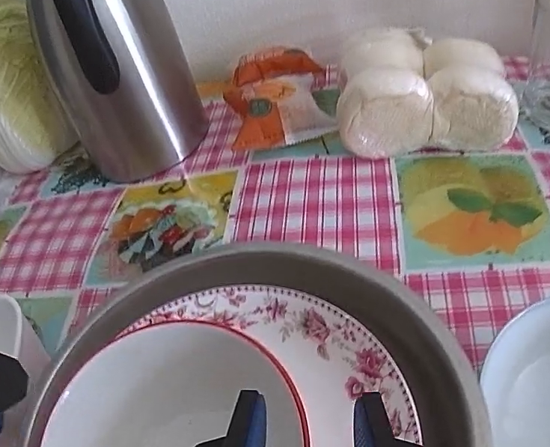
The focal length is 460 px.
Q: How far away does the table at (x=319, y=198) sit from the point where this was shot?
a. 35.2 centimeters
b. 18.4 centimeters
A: a
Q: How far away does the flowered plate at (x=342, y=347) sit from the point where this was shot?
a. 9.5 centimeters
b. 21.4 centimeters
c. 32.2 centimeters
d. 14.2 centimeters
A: b
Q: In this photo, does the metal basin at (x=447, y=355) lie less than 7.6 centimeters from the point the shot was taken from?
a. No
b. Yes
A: a
